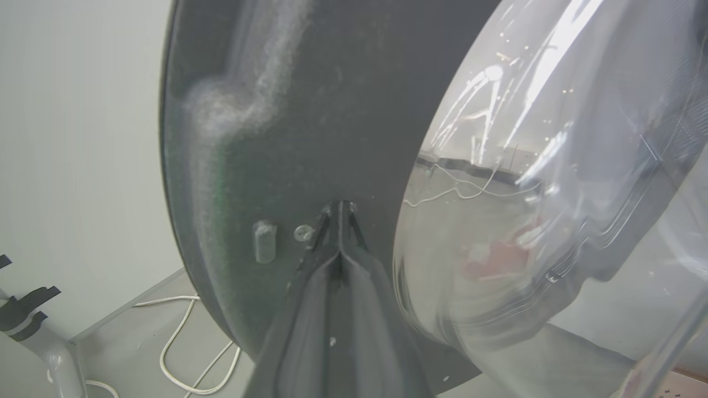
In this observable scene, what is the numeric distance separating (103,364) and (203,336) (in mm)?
236

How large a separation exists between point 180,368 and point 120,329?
246 millimetres

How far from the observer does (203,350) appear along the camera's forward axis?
24.83 inches

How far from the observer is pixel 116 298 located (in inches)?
27.18

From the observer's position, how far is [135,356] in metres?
0.626

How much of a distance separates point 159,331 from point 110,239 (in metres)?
0.265

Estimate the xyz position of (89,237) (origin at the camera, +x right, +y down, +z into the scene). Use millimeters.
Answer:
(-601, 107, 603)

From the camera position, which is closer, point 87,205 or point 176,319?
point 87,205

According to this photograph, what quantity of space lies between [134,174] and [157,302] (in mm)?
382

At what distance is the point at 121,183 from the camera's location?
61.6 centimetres

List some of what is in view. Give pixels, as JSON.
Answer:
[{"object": "glass bowl", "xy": [525, 194]}]

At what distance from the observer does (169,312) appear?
0.735 m

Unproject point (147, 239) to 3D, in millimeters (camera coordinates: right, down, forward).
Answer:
(-539, 129, 707)

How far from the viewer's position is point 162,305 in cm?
75.2

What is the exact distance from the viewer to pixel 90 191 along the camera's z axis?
585 mm

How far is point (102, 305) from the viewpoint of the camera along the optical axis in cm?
66.6

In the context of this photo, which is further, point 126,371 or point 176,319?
point 176,319
